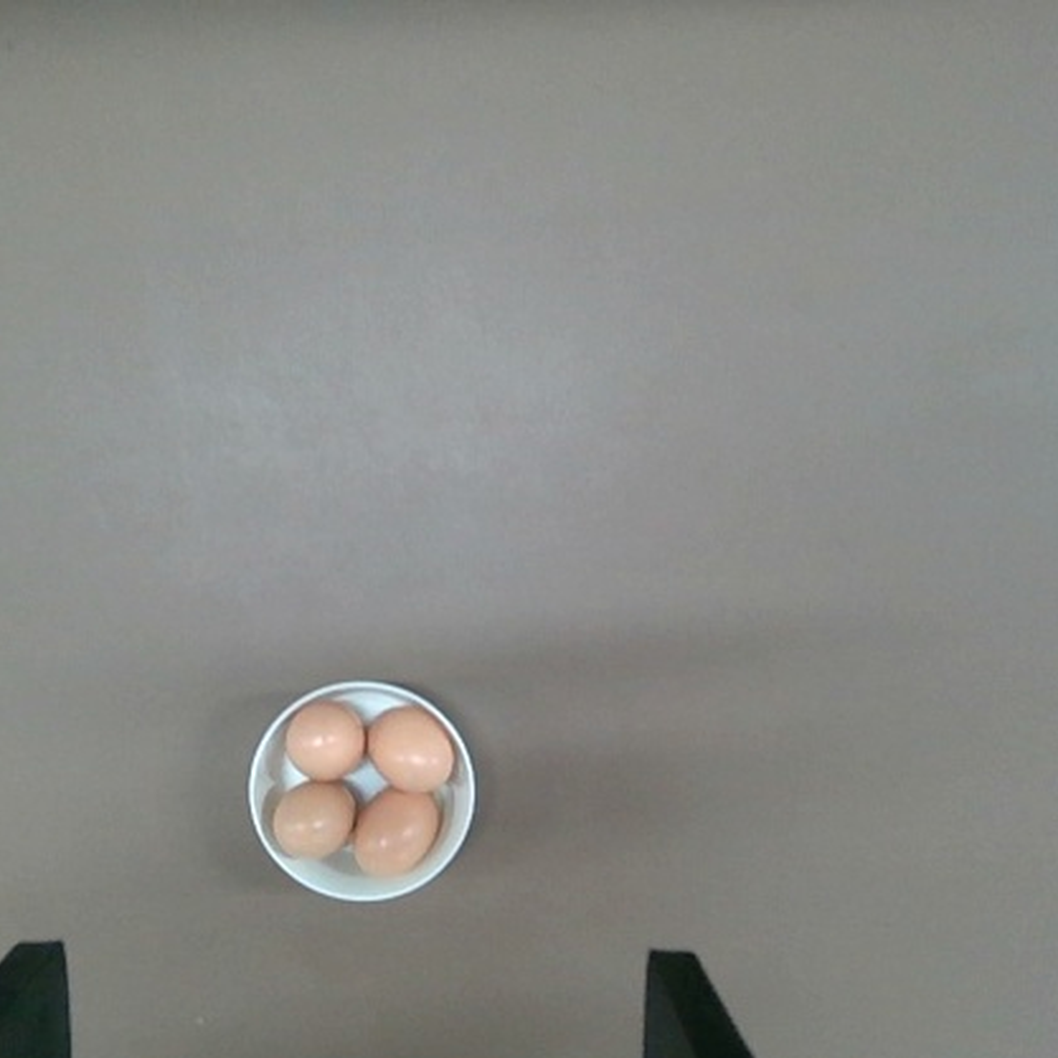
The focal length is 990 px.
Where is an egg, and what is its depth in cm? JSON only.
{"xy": [399, 825], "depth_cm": 51.7}
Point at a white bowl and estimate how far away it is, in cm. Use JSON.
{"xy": [336, 876], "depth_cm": 53.2}
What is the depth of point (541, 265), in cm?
53.7
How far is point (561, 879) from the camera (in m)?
0.573
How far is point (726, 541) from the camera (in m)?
0.554
